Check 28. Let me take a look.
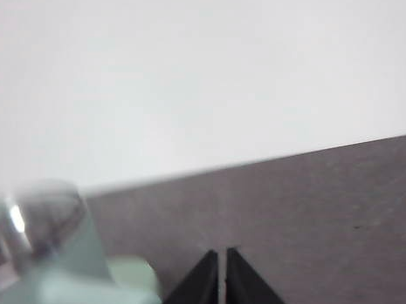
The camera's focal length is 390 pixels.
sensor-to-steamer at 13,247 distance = 30.8 centimetres
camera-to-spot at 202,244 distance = 50.9 centimetres
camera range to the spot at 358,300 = 33.8 centimetres
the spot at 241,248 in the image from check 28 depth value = 47.1 centimetres
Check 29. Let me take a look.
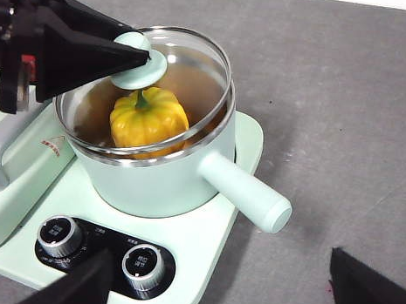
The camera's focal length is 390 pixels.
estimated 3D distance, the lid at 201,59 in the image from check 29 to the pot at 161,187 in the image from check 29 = 13.3 centimetres
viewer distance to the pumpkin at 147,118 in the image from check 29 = 38.9 centimetres
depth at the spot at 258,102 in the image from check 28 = 71.6 centimetres
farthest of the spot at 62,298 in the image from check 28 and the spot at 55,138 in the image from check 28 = The spot at 55,138 in the image from check 28
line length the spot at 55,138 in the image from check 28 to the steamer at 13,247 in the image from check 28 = 52.8 centimetres
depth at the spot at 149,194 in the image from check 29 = 34.3 centimetres
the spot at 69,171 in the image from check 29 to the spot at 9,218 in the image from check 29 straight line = 7.7 centimetres
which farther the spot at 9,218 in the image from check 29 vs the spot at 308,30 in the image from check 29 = The spot at 308,30 in the image from check 29
